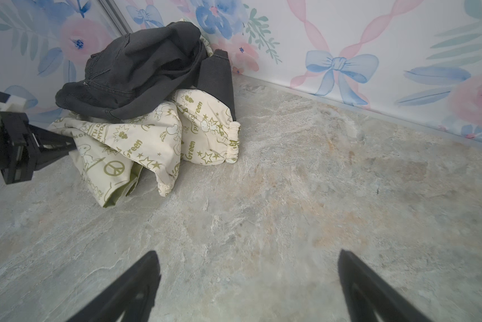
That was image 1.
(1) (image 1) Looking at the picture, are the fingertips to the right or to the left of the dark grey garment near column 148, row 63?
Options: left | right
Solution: right
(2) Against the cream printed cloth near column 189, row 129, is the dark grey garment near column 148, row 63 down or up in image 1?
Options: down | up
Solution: up
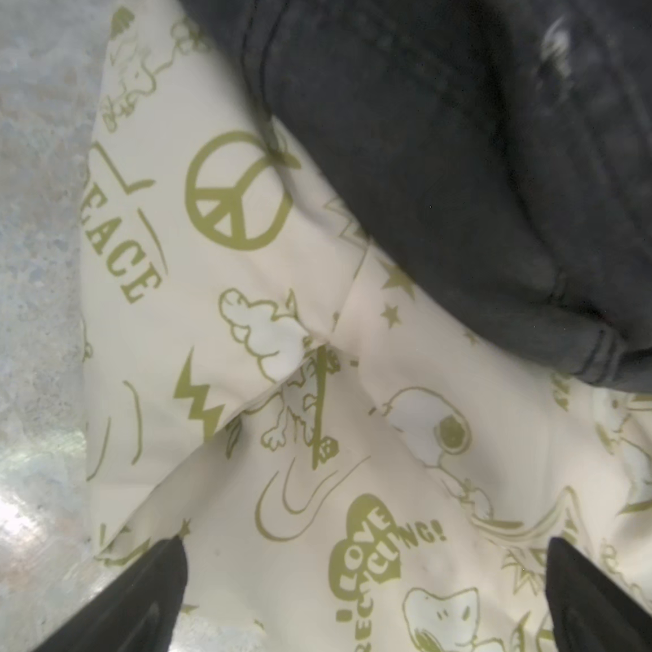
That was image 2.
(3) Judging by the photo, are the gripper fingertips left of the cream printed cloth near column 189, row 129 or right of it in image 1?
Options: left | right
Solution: right
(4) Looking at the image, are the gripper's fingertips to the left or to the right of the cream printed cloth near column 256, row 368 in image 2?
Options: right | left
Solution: right
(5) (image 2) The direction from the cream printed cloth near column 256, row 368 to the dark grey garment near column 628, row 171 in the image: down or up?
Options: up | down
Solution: up
